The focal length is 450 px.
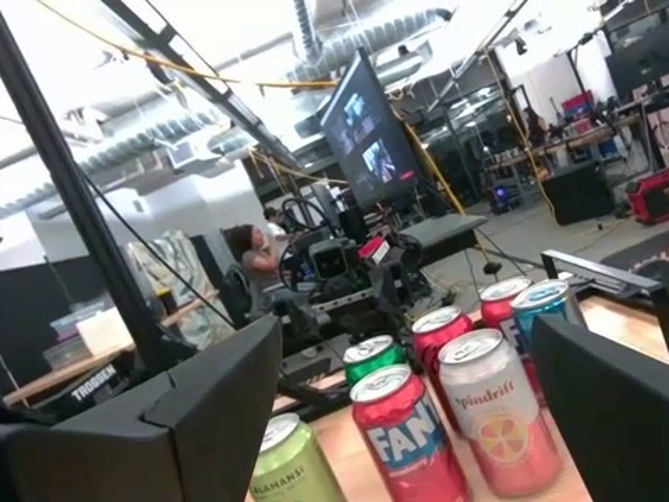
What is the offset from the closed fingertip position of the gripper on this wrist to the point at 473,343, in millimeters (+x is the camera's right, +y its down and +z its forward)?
(93, 56, 247)

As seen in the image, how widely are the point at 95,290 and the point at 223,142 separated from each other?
2.188 m

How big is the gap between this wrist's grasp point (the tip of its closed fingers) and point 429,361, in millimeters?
349

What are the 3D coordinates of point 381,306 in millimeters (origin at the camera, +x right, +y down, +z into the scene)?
(63, 74, 600)

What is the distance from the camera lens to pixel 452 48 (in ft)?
15.867

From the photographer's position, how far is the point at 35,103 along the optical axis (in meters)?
0.644

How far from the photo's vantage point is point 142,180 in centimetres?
464.8

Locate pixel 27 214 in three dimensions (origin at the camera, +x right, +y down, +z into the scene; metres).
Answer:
(-2.508, -0.301, 3.876)

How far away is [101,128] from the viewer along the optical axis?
168.77 inches

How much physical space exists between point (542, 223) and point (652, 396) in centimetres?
515.2

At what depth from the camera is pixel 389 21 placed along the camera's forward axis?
14.932ft

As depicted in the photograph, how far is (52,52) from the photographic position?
11.004 feet

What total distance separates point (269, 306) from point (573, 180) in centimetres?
417.3

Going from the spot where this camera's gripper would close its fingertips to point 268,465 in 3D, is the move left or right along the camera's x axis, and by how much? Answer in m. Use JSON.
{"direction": "left", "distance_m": 0.067}

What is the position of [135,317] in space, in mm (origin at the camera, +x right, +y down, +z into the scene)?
(-307, 103, 726)

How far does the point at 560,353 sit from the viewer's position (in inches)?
3.51

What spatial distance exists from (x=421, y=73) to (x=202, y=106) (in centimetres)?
234.8

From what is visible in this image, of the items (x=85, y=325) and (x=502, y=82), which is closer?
(x=85, y=325)

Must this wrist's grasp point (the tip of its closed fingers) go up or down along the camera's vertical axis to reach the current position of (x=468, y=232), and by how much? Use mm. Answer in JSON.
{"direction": "up", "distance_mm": 69}

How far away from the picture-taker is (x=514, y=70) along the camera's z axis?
15.591 feet

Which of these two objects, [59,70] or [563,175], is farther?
[563,175]

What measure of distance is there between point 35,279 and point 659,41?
5.188 meters

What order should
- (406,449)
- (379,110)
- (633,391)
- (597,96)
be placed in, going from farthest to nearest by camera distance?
1. (597,96)
2. (379,110)
3. (406,449)
4. (633,391)

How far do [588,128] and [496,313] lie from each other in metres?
4.928

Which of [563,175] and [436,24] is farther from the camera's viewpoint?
[436,24]

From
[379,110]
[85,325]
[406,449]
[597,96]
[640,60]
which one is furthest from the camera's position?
[597,96]

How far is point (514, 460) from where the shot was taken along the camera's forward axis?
1.098 ft
